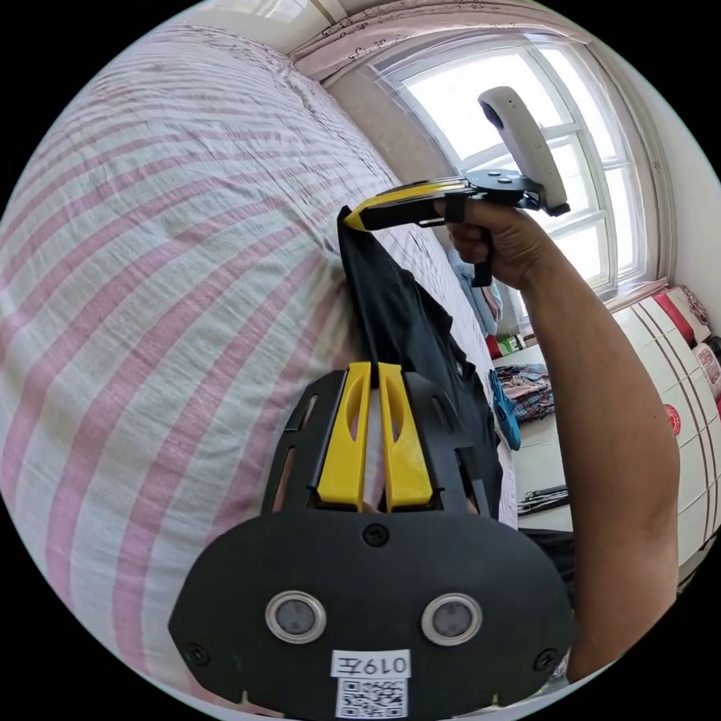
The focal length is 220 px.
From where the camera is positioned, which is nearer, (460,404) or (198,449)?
(198,449)

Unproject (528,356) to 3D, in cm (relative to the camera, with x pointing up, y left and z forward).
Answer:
(7.2, -233.0, 253.4)

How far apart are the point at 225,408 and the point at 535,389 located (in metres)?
2.741

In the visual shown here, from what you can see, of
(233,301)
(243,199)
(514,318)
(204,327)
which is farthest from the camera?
(514,318)

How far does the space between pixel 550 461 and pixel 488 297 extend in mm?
1837

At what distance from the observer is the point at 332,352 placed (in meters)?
0.251

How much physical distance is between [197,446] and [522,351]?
350.5cm

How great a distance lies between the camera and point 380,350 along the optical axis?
306 mm

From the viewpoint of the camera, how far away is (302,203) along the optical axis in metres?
0.305

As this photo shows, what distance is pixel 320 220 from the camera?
0.334 metres

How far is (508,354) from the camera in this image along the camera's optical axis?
277.3 centimetres

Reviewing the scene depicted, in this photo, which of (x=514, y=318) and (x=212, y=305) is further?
(x=514, y=318)

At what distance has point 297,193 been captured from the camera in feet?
0.986

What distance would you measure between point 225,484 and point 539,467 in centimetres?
270.4

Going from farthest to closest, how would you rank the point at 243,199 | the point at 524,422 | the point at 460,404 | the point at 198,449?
the point at 524,422
the point at 460,404
the point at 243,199
the point at 198,449

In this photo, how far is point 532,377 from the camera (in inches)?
82.84

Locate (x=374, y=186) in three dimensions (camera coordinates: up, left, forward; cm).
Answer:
(69.9, -4.9, 73.1)

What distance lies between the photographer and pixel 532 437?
6.306 ft

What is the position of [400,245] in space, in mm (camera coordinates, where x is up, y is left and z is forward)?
(392, -135, 690)

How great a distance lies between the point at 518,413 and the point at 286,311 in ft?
8.454

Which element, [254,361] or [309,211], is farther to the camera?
[309,211]

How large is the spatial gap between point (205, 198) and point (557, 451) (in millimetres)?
2887

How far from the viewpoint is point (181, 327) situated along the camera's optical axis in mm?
128
